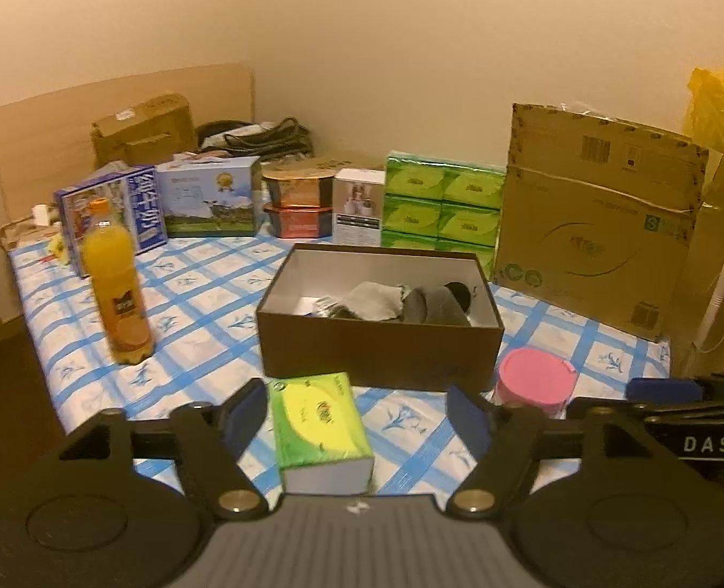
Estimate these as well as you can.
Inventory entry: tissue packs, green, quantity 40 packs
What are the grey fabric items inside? The open brown box
Are the camera and the pink-lidded tub at (x=532, y=384) separated by more than 50 cm? True or false? False.
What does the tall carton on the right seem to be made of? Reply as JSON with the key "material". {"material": "cardboard"}
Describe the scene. A table with a blue-and-white patterned cover holds an open brown box with grey fabric items inside, a bottle of orange drink, a container with a pink lid and green packs. More boxes and cartons stand towards the back, near a plain wall. Dark gripper parts are visible at the bottom of the view.
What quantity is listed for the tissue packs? The listed quantity is 40 packs.
